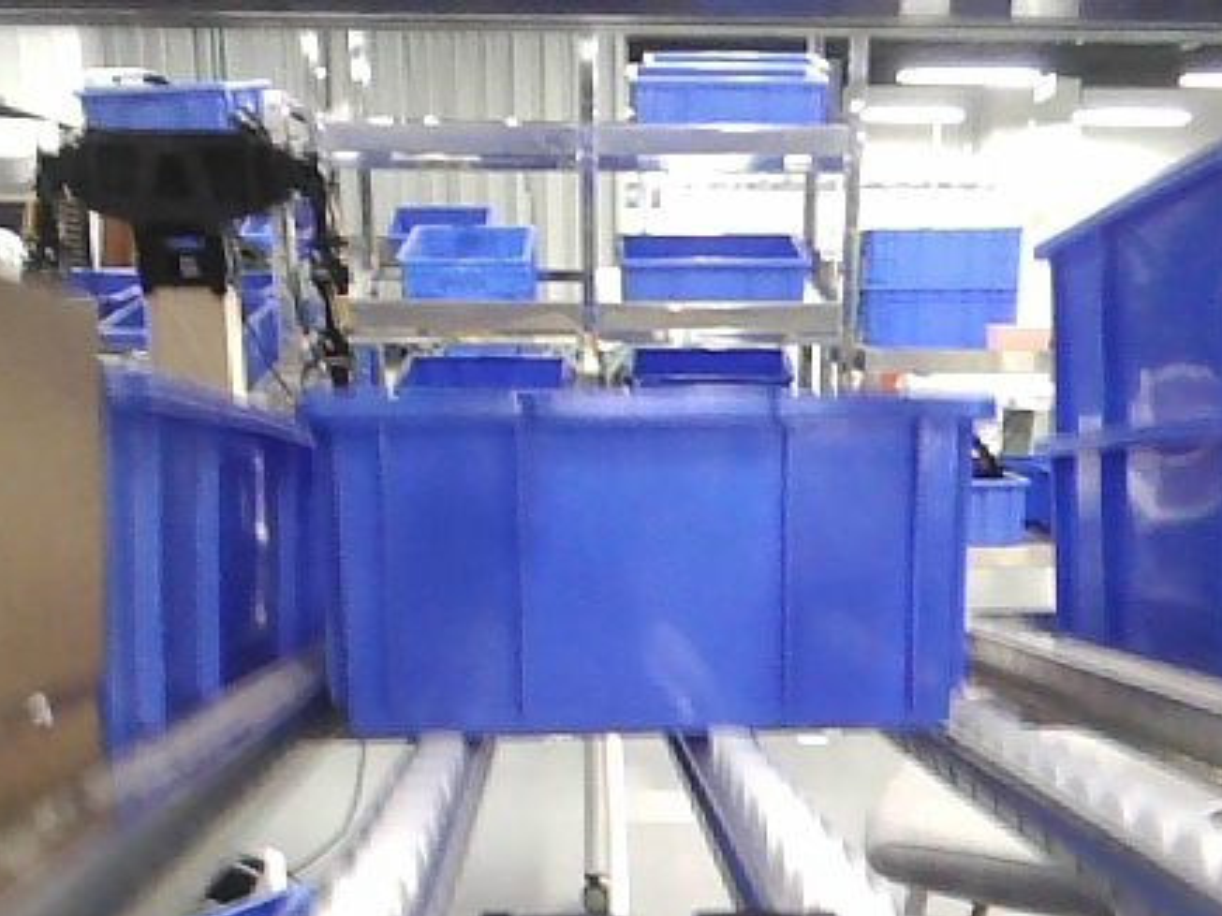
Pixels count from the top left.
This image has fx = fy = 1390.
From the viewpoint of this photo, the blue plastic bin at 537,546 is 70.2 centimetres away.
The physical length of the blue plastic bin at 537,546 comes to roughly 32.2 centimetres.
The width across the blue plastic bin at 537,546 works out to 17.3 centimetres.
